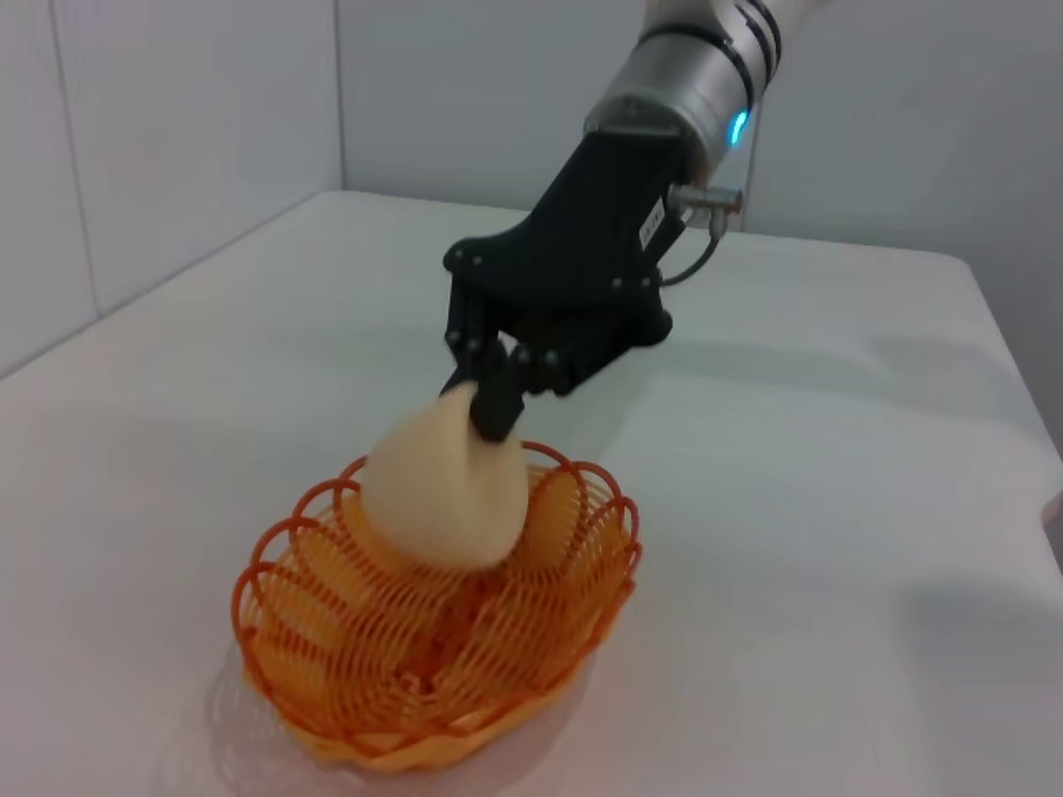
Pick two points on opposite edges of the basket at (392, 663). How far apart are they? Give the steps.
True span ≈ 12.4 cm
Edge pixels: (234, 628), (630, 592)
Span in pixels = sqrt((630 - 234)^2 + (628 - 592)^2) = 398 px
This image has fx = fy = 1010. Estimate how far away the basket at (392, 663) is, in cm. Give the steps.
Depth = focal length * true span / span in pixels = 1010 * 12.4 / 398 = 31.5 cm
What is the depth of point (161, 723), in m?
0.33
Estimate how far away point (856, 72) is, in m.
0.80
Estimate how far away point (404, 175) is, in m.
0.90
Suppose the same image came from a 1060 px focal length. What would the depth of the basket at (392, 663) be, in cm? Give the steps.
Depth = focal length * true span / span in pixels = 1060 * 12.4 / 398 = 33.0 cm
